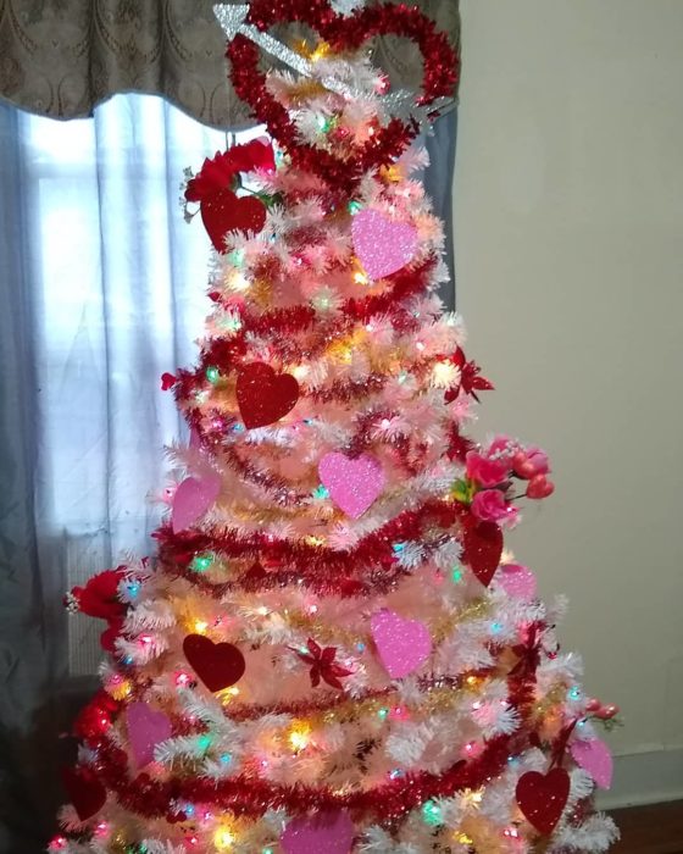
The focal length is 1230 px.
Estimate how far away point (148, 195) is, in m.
2.56
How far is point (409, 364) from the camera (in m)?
1.92
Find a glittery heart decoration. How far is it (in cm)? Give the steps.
Location: (382, 243)
Opposite edges: (355, 216), (405, 265)
Apparent size = sqrt((405 - 355)^2 + (265 - 216)^2) = 70 px
Actual size ≈ 10.6 cm
Distance from the camera = focal length * actual size / apparent size = 1230 * 10.6 / 70 = 186.3 cm
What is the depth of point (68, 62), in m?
2.45
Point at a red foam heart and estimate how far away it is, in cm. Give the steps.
Location: (265, 394)
Opposite edges: (238, 375), (288, 411)
Apparent size = sqrt((288 - 238)^2 + (411 - 375)^2) = 62 px
Actual size ≈ 9.3 cm
Distance from the camera = focal length * actual size / apparent size = 1230 * 9.3 / 62 = 184.5 cm
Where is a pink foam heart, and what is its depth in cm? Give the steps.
Location: (318, 835)
Opposite edges: (279, 838), (353, 830)
Apparent size = sqrt((353 - 279)^2 + (838 - 830)^2) = 74 px
Actual size ≈ 10.7 cm
Distance from the camera = focal length * actual size / apparent size = 1230 * 10.7 / 74 = 177.9 cm
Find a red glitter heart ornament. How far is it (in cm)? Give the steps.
Location: (543, 798)
Opposite edges: (540, 832), (549, 771)
Apparent size = sqrt((549 - 540)^2 + (832 - 771)^2) = 62 px
Actual size ≈ 9.3 cm
Distance from the camera = focal length * actual size / apparent size = 1230 * 9.3 / 62 = 184.5 cm
